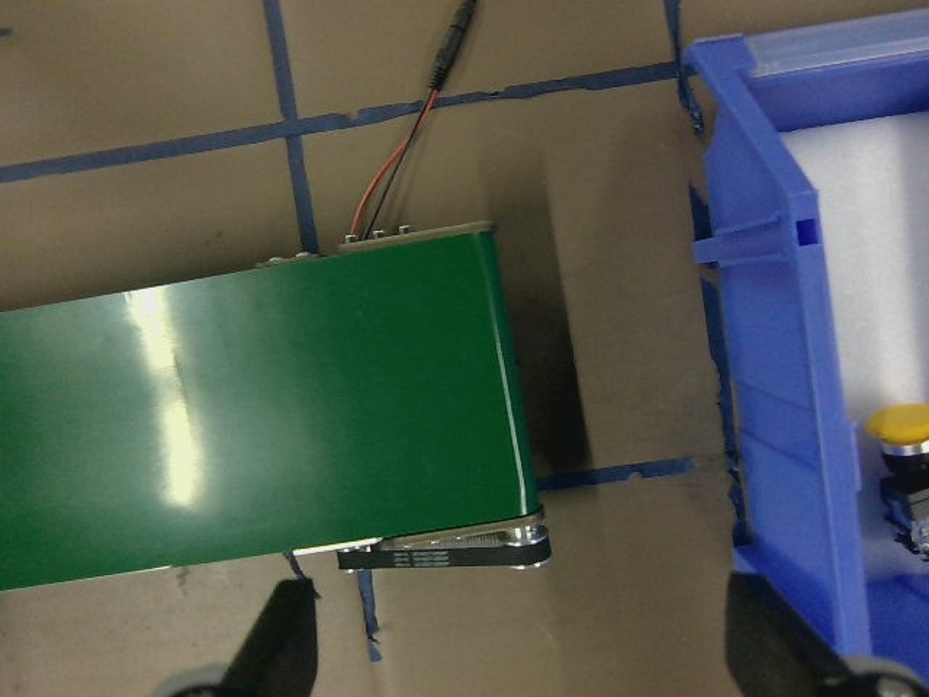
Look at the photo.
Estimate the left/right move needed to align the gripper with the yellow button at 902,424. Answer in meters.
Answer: 0.227 meters to the right
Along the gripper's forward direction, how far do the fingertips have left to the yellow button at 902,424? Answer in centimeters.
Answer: ~21.2 centimeters
